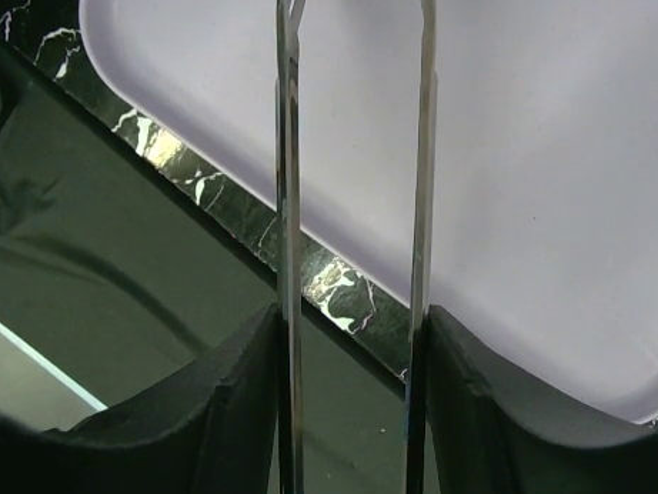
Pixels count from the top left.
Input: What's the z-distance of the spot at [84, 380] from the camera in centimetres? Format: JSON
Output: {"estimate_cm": 30.4}
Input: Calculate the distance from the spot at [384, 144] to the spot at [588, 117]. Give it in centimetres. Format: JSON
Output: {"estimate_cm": 8.3}
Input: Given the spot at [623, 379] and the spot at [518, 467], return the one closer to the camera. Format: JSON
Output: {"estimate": "spot at [518, 467]"}
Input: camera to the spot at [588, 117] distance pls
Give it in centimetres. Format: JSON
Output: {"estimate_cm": 21.8}
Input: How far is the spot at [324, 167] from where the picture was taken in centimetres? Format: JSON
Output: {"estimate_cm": 24.5}
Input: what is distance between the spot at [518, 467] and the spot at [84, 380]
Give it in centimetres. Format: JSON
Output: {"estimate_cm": 29.0}
